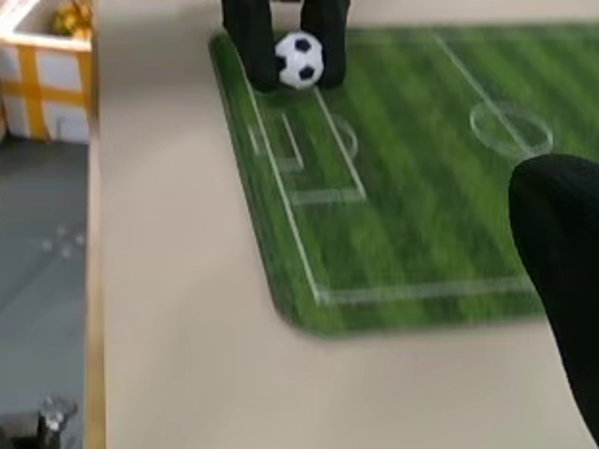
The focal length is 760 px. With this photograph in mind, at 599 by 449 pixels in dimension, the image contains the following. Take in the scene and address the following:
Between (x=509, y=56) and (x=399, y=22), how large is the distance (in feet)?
0.198

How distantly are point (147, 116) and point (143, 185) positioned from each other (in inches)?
1.88

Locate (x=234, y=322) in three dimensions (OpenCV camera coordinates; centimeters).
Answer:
(-2.0, 2.9, 22.9)

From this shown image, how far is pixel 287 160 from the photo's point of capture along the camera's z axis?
29.3 centimetres

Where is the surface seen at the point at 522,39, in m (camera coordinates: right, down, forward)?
(0.115, -0.096, 0.395)

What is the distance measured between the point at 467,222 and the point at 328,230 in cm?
4.9

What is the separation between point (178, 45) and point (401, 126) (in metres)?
0.120

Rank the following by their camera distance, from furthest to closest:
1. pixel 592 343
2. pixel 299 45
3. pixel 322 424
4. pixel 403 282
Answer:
pixel 299 45
pixel 403 282
pixel 322 424
pixel 592 343

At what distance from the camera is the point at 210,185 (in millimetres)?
280

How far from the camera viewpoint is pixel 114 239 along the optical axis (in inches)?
9.92

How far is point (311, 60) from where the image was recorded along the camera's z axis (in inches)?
11.76

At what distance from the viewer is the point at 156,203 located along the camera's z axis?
26.9 centimetres

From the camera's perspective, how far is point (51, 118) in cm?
148.8

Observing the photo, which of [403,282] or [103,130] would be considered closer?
[403,282]

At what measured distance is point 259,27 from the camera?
0.984 feet

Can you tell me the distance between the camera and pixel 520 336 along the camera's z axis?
0.774 ft

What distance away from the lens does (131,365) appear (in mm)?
213

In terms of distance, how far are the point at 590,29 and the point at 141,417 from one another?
32.8 centimetres

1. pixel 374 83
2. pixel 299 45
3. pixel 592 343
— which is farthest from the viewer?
pixel 374 83

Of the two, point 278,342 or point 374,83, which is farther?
point 374,83

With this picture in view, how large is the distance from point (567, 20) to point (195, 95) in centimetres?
22.0

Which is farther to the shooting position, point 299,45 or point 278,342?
point 299,45

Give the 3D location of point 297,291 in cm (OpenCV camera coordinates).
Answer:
(-0.1, 2.0, 24.0)
